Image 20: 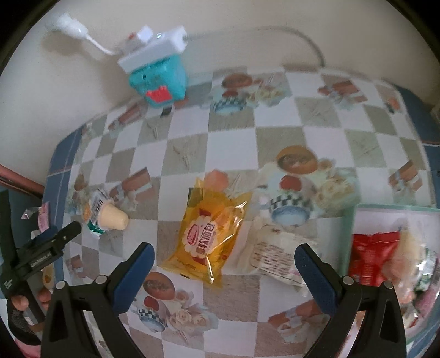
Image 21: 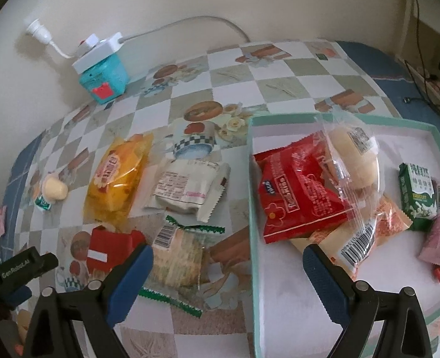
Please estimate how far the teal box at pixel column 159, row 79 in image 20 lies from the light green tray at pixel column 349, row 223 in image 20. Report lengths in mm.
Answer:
Just about 311 millimetres.
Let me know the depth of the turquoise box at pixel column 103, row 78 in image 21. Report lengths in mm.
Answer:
It's roughly 280 millimetres from the lens.
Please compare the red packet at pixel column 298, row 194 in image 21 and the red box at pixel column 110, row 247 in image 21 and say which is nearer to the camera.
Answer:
The red packet is nearer.
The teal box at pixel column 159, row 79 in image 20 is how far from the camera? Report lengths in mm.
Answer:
Its depth is about 200 millimetres.
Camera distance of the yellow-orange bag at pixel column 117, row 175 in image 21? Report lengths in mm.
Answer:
Roughly 181 millimetres from the viewpoint.
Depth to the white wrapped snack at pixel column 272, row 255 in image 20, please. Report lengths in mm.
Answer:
Around 154 millimetres.
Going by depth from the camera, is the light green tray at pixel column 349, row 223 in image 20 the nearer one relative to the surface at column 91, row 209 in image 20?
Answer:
Yes
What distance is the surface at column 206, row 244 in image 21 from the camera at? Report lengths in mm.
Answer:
Close to 165 millimetres.
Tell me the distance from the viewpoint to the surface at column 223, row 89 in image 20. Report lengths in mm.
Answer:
The surface at column 223, row 89 in image 20 sits about 245 millimetres away.
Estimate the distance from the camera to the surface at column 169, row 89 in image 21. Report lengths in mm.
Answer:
The camera is 293 millimetres from the surface at column 169, row 89 in image 21.
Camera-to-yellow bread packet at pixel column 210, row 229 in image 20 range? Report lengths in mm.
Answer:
153 millimetres or so.
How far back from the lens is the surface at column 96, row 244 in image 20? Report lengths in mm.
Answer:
Looks like 228 millimetres.
